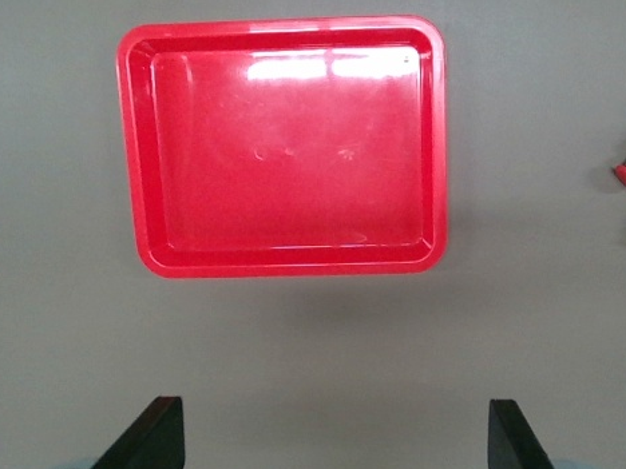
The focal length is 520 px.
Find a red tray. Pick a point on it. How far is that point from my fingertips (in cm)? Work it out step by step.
Where the fingertips would meet: at (338, 410), depth ≈ 16.4 cm
Red tray: at (288, 138), depth ≈ 55.8 cm
Ahead = object depth - fingertip depth = 55.8 - 16.4 = 39.4 cm
Right of the fingertips ≈ -7.8 cm
Down from the fingertips ≈ -14.4 cm
Total distance = √(ahead² + right² + down²) = √(39.4² + (-7.8)² + (-14.4)²) = 42.7 cm
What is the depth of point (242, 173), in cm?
56.6
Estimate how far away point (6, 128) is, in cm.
56.0
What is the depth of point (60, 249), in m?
0.584
